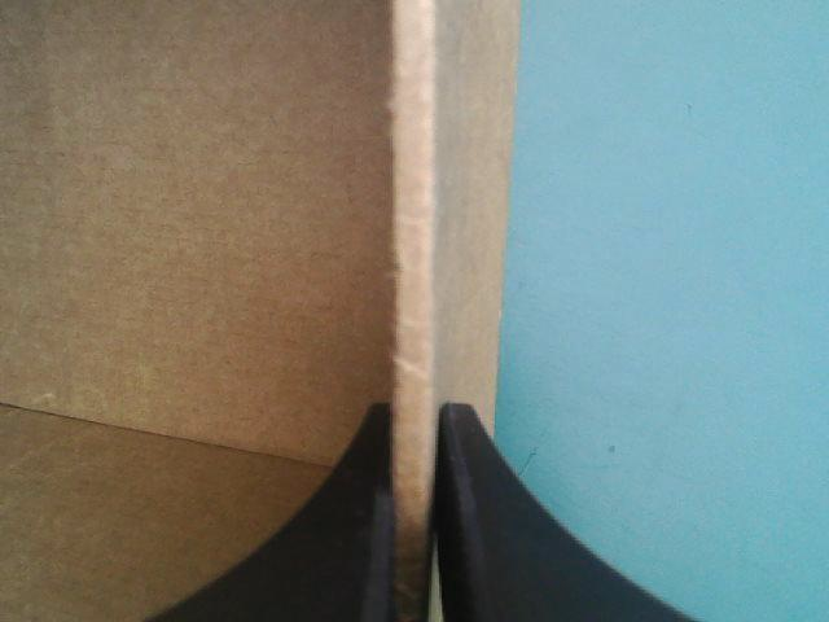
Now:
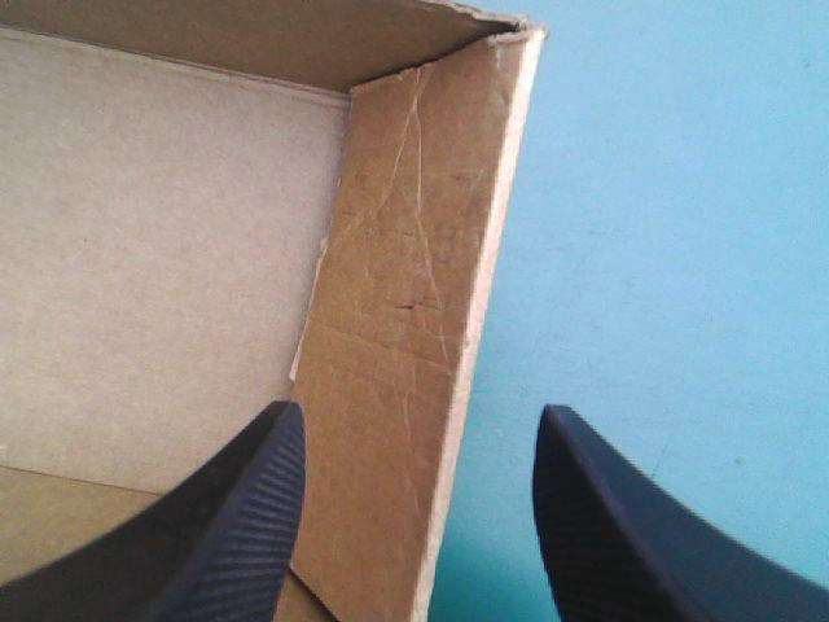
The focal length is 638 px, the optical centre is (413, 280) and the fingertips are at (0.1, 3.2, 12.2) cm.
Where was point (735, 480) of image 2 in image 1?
[608, 466]
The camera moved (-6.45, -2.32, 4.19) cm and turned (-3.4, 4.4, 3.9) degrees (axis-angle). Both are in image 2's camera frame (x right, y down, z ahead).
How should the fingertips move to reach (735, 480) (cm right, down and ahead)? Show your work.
Same point in image 1: (608, 466)
Lens distortion: small
Corrected for the turn = (608, 466) rotated by (3.4, -4.4, -3.9) degrees = (564, 411)
Parallax in x = 564 − 735 = -171 px
Pixels from centre = 564 − 413 = 151 px
Depth = (focal length × move right − pixels from centre × move ahead) ÷ parallax = (638 × (-6.45) − 151 × 4.19) ÷ (-171) = (-4115.1 − 632.69) ÷ (-171) = -4747.79 ÷ (-171) = 27.8 cm
Right of the camera ≈ 13.8 cm
Down from the camera ≈ 8.6 cm
Offset = (right, down, depth) − fingertips = (13.8, 8.6, 27.8) − (0.1, 3.2, 12.2) = (13.7, 5.4, 15.6) cm
Between the fingers? no
